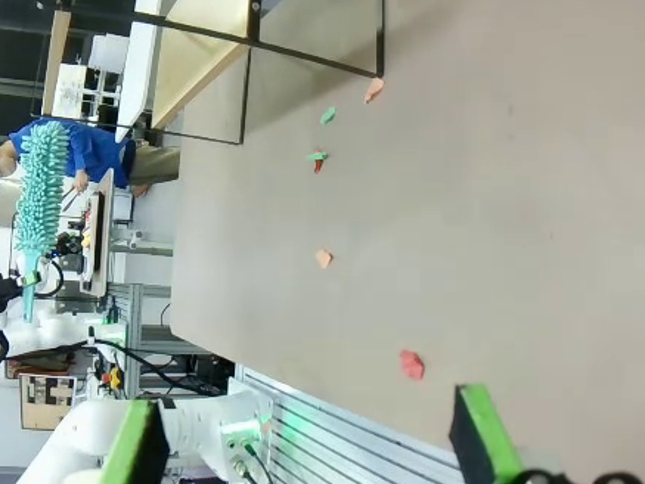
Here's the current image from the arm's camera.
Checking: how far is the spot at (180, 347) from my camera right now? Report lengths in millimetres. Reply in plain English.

From the lens, the spot at (180, 347) is about 2402 millimetres away.

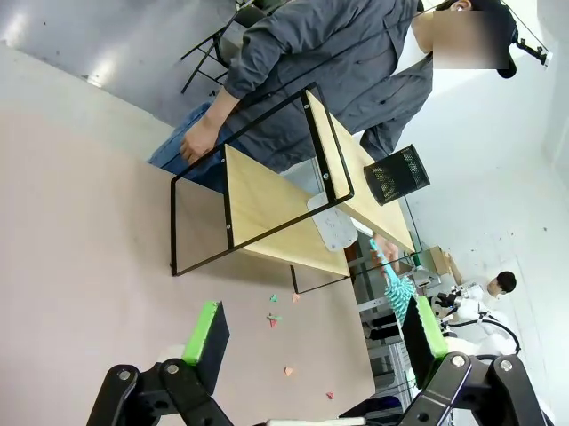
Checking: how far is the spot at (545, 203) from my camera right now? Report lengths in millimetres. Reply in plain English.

From the lens, the spot at (545, 203) is about 2608 millimetres away.

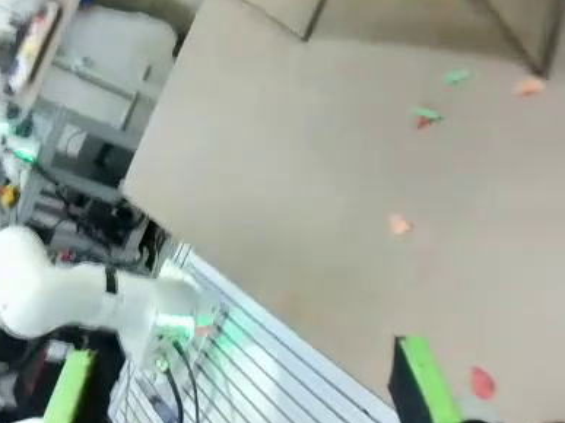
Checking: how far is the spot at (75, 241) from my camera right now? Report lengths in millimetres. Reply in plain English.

From the lens, the spot at (75, 241) is about 2466 millimetres away.

